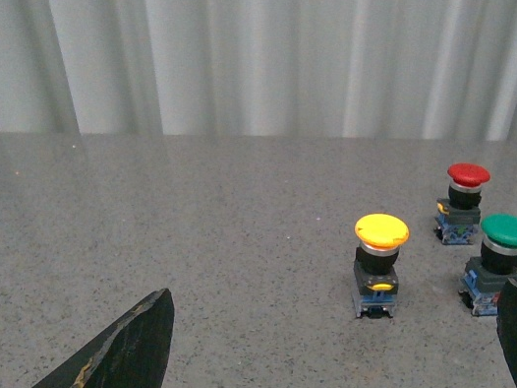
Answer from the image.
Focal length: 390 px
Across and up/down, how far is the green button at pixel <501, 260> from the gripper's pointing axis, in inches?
right 5.7, down 4.2
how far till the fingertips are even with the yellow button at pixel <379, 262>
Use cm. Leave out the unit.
14.8
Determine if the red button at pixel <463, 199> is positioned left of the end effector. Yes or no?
no
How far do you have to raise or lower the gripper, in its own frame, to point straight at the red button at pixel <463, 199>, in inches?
down 4.3
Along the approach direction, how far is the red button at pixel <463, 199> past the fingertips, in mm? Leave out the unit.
256
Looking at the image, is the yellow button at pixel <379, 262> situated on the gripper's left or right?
right
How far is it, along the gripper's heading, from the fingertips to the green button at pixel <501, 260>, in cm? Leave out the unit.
15.3
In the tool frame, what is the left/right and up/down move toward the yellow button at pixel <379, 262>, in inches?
right 2.1, down 4.1
